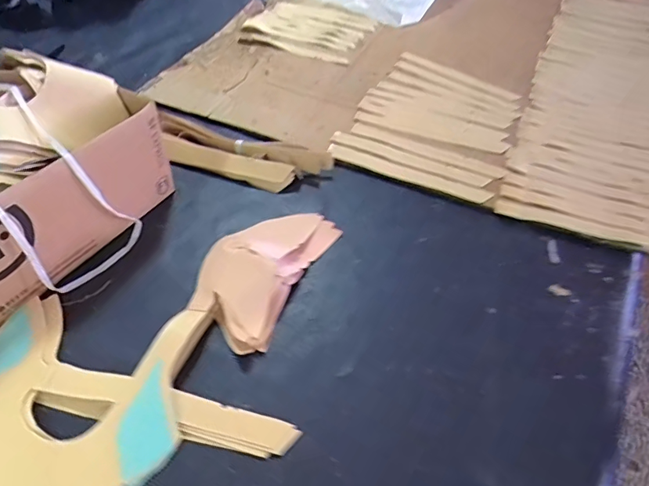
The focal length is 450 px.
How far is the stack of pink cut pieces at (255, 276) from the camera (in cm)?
37.9
